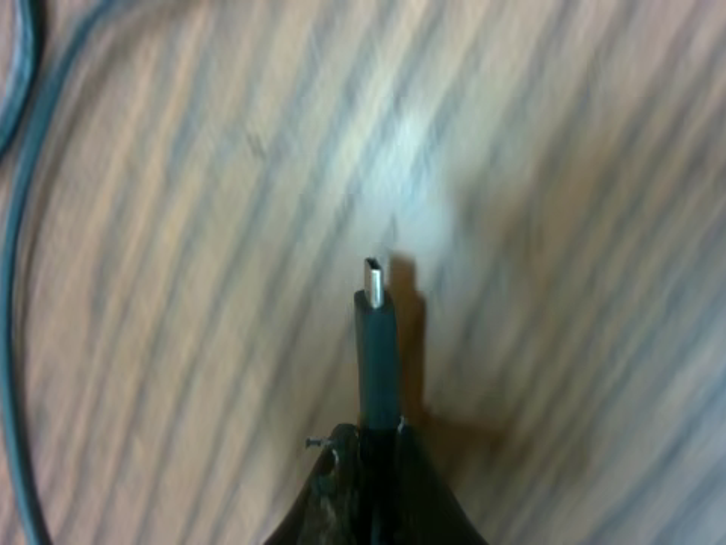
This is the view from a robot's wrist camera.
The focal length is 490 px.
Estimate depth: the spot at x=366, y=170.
9.8 cm
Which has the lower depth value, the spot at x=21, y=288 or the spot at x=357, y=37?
the spot at x=357, y=37
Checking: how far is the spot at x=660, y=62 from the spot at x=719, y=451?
6.9 cm
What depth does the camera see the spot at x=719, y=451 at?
8.4 cm
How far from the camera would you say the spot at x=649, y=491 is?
8.8 cm
